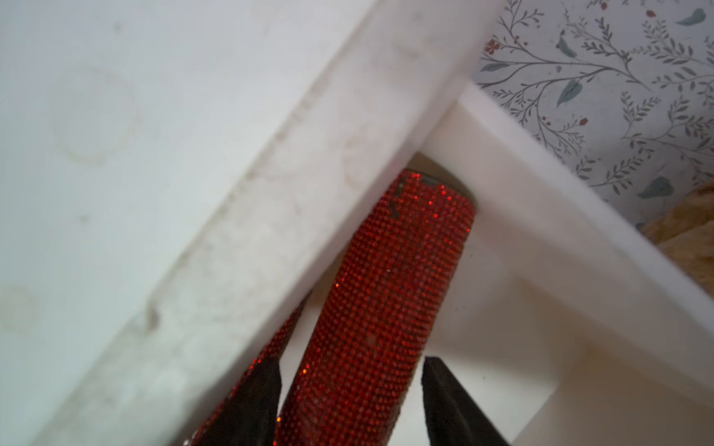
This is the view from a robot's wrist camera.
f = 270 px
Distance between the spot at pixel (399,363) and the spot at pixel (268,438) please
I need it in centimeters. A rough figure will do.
4 cm
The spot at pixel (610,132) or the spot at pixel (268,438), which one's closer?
the spot at pixel (268,438)
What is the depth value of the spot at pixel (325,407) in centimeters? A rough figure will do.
8 cm
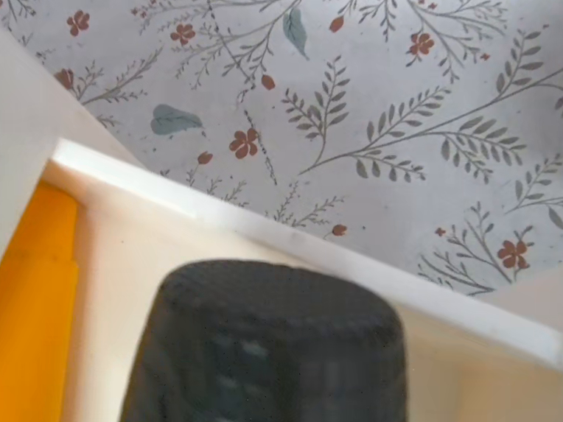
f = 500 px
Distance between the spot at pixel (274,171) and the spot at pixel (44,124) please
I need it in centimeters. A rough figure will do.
17 cm
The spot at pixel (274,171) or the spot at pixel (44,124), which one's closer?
the spot at pixel (44,124)
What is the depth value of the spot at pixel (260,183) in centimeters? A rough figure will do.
27 cm
